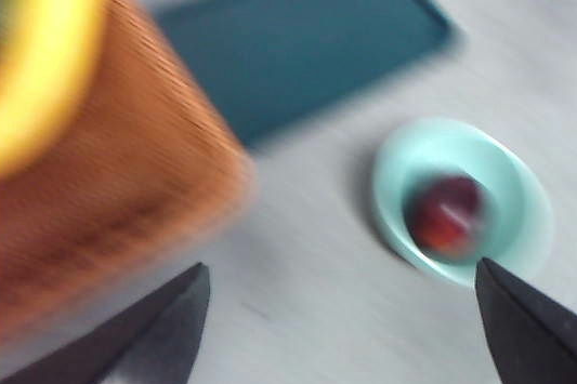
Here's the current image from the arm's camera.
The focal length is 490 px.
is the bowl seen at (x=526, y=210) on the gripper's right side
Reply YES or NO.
YES
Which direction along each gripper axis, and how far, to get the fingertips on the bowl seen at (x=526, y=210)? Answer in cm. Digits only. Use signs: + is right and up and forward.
[13.5, -9.6, 22.6]
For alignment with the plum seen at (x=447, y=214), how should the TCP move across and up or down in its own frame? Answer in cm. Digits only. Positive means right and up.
[7.1, -8.8]
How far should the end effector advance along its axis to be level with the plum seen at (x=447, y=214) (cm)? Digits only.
20.2
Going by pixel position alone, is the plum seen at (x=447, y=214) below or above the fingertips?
above
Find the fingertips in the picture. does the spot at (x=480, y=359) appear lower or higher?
lower
